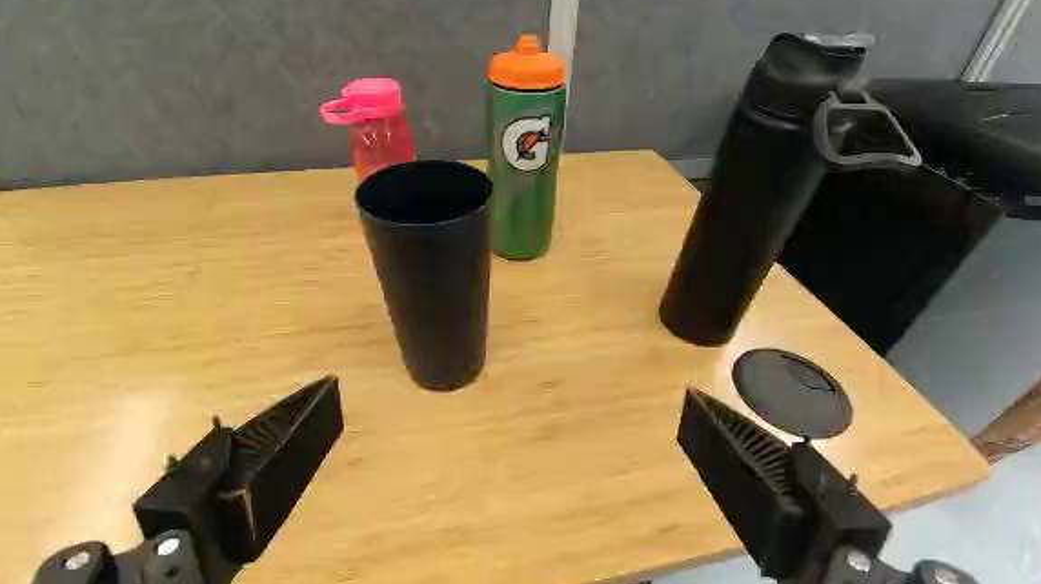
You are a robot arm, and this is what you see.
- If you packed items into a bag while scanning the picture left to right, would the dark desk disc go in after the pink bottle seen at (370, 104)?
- yes
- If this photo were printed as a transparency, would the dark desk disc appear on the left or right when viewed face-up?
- right
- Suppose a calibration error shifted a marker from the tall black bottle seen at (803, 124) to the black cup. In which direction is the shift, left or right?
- left
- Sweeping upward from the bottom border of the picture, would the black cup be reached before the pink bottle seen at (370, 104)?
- yes
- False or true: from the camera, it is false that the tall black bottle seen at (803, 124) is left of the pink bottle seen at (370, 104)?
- true
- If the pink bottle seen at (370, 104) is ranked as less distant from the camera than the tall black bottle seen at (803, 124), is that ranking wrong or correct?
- wrong
